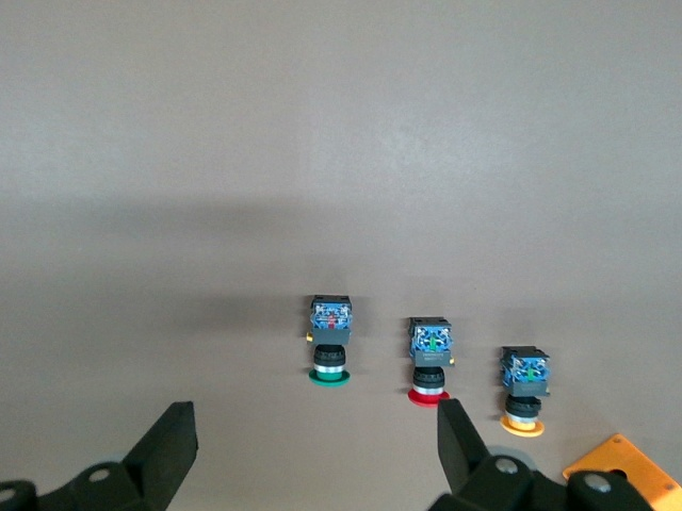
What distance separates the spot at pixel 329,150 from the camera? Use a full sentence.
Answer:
The spot at pixel 329,150 lies at roughly 36.0 cm from the camera.
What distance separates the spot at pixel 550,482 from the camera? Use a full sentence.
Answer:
The spot at pixel 550,482 lies at roughly 10.6 cm from the camera.
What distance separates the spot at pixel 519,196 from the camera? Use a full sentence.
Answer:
The spot at pixel 519,196 lies at roughly 36.9 cm from the camera.
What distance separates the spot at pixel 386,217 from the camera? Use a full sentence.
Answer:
The spot at pixel 386,217 lies at roughly 37.2 cm from the camera.
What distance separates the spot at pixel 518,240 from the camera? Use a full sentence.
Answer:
The spot at pixel 518,240 lies at roughly 37.7 cm from the camera.
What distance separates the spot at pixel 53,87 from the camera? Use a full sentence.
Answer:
The spot at pixel 53,87 lies at roughly 34.7 cm from the camera.
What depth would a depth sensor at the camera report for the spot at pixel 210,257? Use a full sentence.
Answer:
Relative to the camera, the spot at pixel 210,257 sits at a depth of 37.6 cm.
